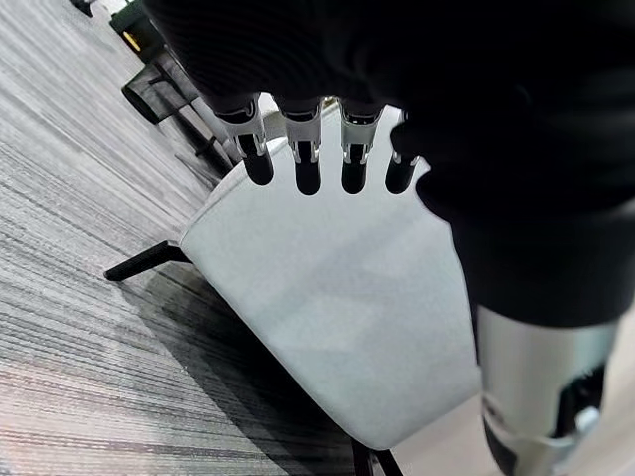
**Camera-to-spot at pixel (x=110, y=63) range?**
That's 128.1 cm.

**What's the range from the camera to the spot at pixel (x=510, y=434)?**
The depth is 8.6 cm.

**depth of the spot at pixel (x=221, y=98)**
Depth: 9.2 cm.

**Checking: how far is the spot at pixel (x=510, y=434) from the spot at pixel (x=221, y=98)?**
Roughly 12.7 cm.

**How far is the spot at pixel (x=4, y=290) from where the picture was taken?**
Estimated at 34.8 cm.

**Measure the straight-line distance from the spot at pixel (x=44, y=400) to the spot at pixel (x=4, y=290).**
It's about 13.4 cm.

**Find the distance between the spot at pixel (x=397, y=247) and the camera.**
Around 47.4 cm.

